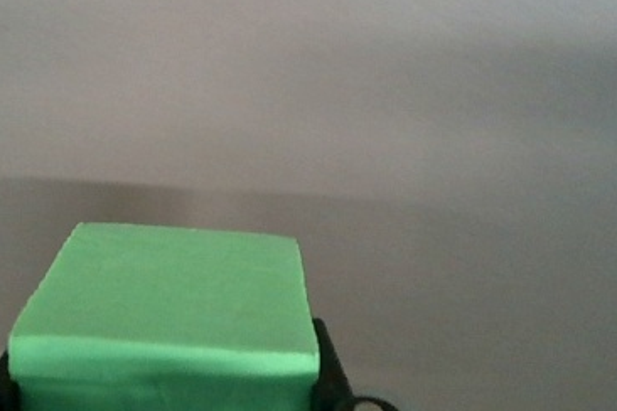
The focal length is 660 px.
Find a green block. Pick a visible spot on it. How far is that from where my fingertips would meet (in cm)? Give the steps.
Where the fingertips would meet: at (176, 368), depth ≈ 16.4 cm
Green block: at (166, 346), depth ≈ 11.8 cm
Forward = object depth - fingertip depth = 11.8 - 16.4 = -4.6 cm
Right of the fingertips ≈ 0.1 cm
Down from the fingertips ≈ -2.2 cm
Distance = sqrt(forward^2 + right^2 + down^2) = sqrt((-4.6)^2 + 0.1^2 + (-2.2)^2) = 5.1 cm
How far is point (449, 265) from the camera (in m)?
0.252
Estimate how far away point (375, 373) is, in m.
0.262
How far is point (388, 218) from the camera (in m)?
0.248
